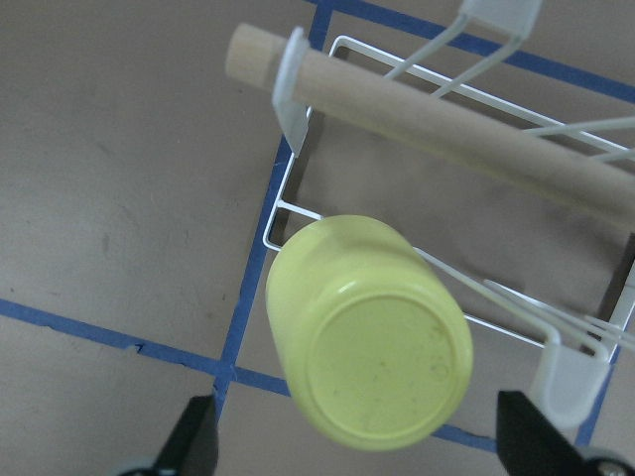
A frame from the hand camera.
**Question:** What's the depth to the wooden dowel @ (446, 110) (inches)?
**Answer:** It's roughly 4.4 inches from the lens.

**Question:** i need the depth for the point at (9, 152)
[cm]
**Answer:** The camera is 28.3 centimetres from the point at (9, 152).

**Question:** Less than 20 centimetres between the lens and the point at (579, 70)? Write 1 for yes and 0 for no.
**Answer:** 0

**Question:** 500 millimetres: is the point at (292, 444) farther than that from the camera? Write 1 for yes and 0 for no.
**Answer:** 0

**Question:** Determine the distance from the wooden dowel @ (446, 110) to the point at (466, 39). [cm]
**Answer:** The distance is about 19.9 centimetres.

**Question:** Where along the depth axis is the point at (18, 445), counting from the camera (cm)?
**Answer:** That's 29.8 centimetres.

